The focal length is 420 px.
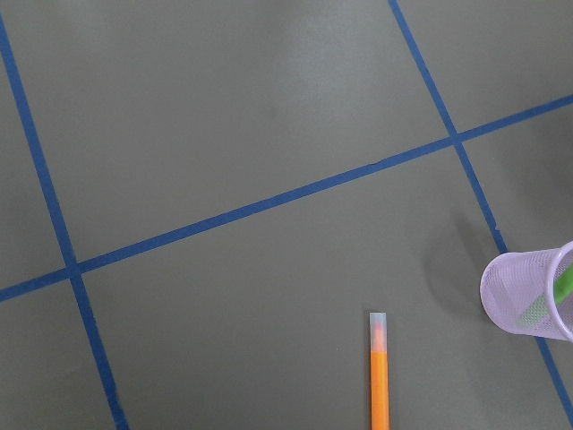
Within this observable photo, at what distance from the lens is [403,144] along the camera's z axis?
0.439m

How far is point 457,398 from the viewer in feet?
1.323

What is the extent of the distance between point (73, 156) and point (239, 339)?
0.231 metres

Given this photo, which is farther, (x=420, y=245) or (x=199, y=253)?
(x=420, y=245)

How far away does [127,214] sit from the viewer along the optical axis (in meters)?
0.389

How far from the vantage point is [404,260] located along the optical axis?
1.372 feet

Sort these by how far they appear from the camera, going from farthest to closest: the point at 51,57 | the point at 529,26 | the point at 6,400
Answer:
1. the point at 529,26
2. the point at 51,57
3. the point at 6,400

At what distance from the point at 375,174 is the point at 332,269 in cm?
10.8

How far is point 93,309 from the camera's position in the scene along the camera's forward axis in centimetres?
37.1

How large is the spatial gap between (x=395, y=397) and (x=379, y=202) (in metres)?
0.188

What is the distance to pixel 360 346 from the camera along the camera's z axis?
39.8cm

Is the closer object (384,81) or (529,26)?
(384,81)

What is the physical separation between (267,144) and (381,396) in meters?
0.264

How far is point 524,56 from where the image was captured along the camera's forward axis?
18.82 inches

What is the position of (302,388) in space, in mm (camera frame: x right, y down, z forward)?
(14, 159, 385)

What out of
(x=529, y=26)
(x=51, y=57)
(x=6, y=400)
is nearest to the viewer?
(x=6, y=400)

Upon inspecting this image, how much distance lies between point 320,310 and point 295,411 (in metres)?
0.093

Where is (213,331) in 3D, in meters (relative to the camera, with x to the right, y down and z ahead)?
(-0.067, 0.105, 0.382)

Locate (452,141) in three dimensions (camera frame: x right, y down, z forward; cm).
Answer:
(17.9, -8.1, 44.7)

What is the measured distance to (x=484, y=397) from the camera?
407 mm

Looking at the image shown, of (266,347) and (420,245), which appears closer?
(266,347)

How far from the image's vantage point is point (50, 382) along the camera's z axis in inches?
14.03

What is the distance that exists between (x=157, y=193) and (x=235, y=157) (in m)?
0.082
